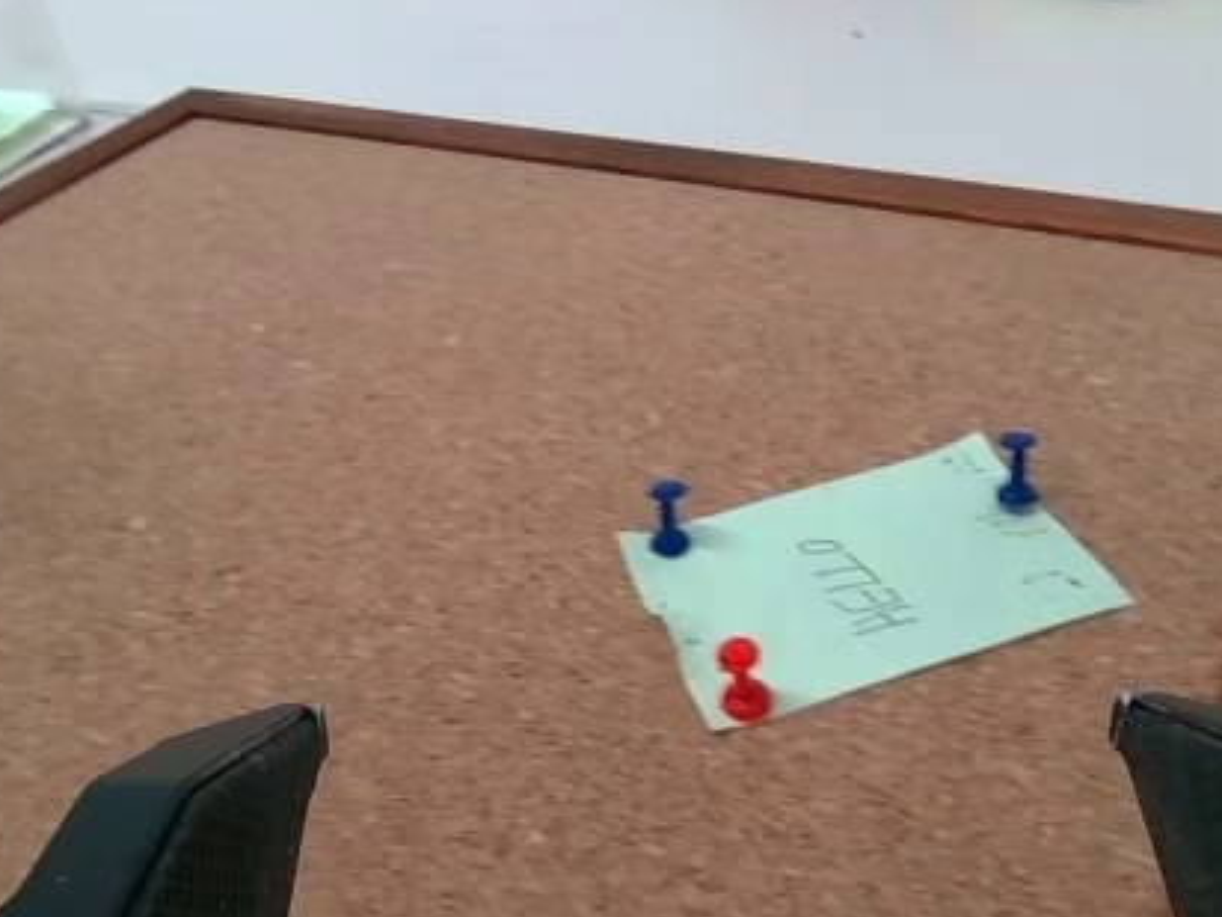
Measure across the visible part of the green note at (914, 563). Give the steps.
True size ≈ 7.4 cm
Edge pixels: (668, 634), (1061, 522)
Apparent size = √((1061 - 668)² + (634 - 522)²) = 409 px
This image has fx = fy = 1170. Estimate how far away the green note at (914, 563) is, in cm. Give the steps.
Depth = focal length · true size / apparent size = 1170 · 7.4 / 409 = 21.2 cm
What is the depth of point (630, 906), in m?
0.159
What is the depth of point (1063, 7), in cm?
42.8
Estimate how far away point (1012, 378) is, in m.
0.241
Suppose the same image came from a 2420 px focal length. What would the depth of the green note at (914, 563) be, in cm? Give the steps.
Depth = focal length · true size / apparent size = 2420 · 7.4 / 409 = 43.8 cm
